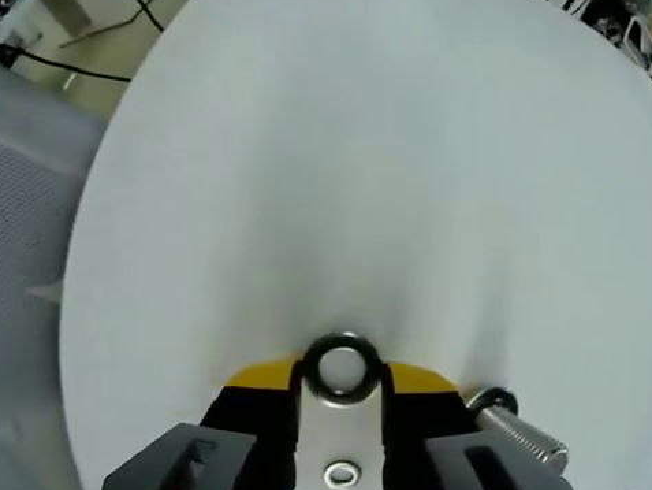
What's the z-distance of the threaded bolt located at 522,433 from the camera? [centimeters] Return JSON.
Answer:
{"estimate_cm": 7.4}
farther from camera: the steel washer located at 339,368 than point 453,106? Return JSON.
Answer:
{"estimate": false}
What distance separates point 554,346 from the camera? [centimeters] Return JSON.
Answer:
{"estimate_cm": 12.0}
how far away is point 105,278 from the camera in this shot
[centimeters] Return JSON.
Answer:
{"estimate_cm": 13.3}
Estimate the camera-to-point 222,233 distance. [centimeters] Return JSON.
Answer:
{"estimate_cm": 13.5}
